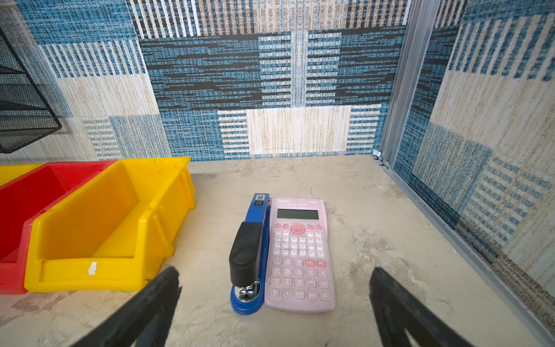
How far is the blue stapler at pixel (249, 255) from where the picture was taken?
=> Estimated at 18.6 centimeters.
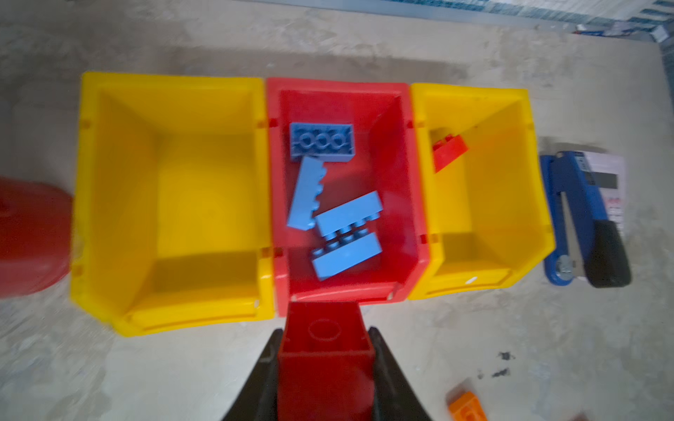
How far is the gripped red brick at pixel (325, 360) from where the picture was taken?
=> Estimated at 7.0 centimeters.
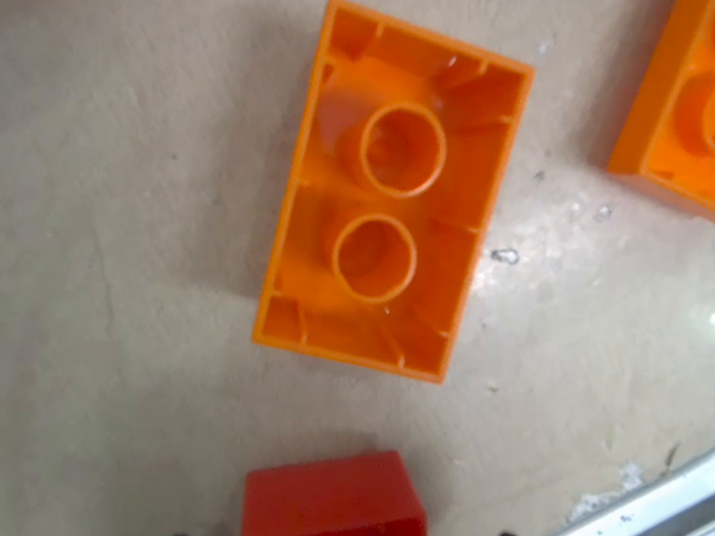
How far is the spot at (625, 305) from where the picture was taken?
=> Estimated at 11.1 centimeters.
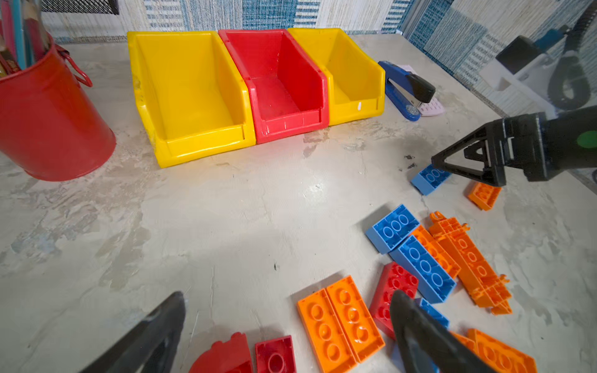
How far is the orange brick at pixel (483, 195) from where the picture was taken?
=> Estimated at 33.6 centimeters.
